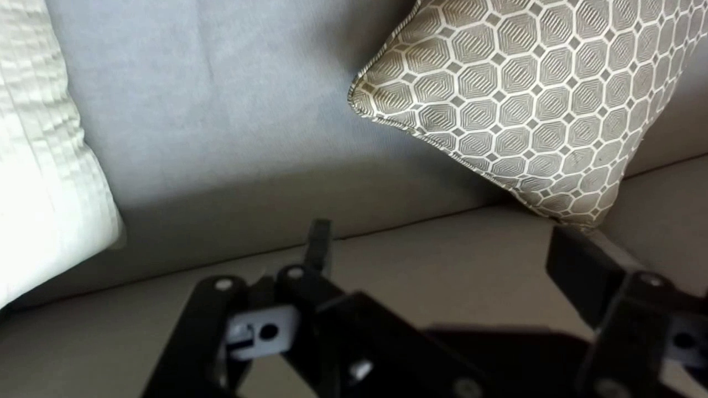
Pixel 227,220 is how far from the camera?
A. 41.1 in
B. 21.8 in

B

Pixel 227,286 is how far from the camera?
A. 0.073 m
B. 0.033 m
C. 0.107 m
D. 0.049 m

C

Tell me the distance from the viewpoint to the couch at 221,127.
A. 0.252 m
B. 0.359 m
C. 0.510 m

C

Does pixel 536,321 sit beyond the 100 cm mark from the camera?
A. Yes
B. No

B

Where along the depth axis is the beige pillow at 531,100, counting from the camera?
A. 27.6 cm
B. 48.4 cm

B

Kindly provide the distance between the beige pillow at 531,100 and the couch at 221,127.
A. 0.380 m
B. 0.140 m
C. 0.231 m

A

